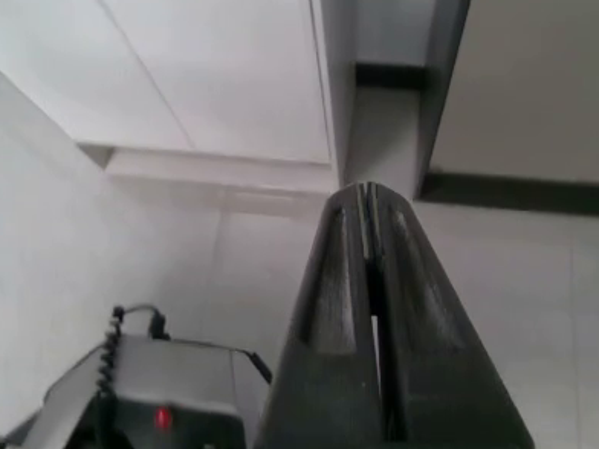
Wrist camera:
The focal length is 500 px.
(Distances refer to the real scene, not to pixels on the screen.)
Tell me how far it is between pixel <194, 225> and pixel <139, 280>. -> 16.8 centimeters
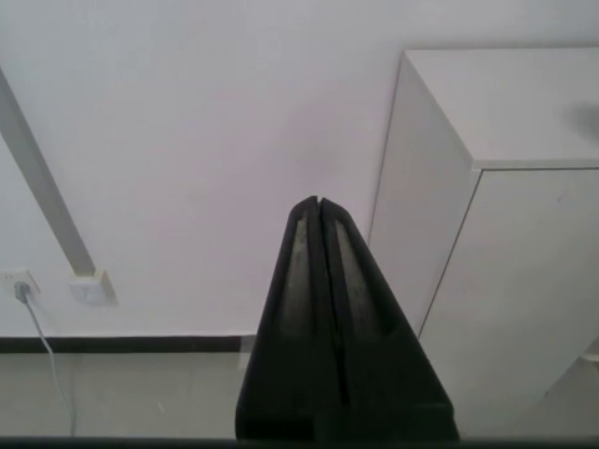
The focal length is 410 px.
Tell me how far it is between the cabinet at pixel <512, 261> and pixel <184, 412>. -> 89.3 centimeters
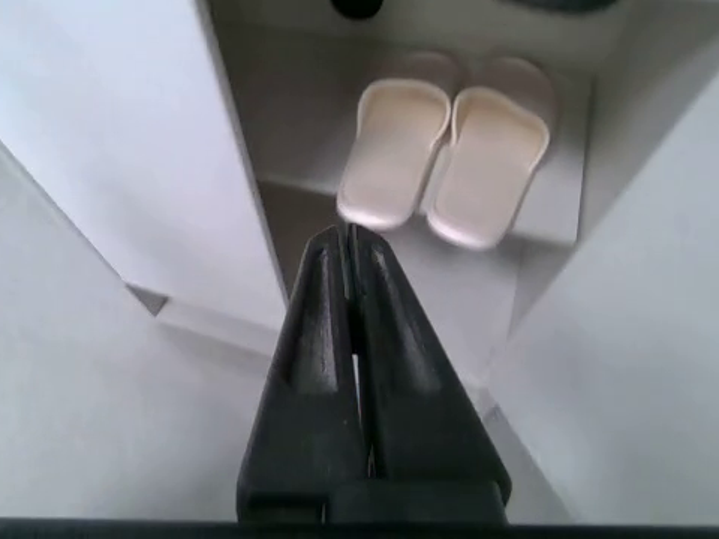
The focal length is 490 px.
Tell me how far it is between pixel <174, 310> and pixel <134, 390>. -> 15.3 centimeters
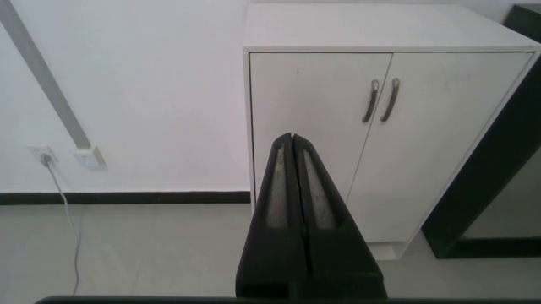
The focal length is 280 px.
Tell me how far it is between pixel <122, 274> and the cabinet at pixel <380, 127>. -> 104.6 centimeters
